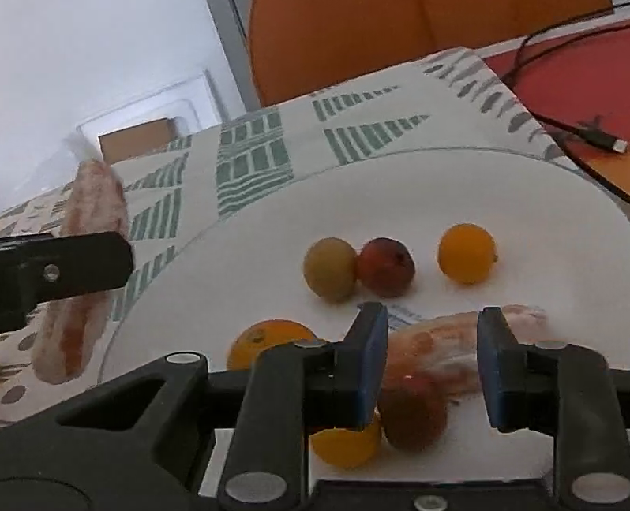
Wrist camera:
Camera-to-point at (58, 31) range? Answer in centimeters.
160.0
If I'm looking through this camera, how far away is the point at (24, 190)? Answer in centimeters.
174.8
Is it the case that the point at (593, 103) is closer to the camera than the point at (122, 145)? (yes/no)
Yes.
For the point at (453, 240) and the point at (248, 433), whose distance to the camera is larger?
point at (453, 240)
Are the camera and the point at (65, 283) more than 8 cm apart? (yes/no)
Yes.
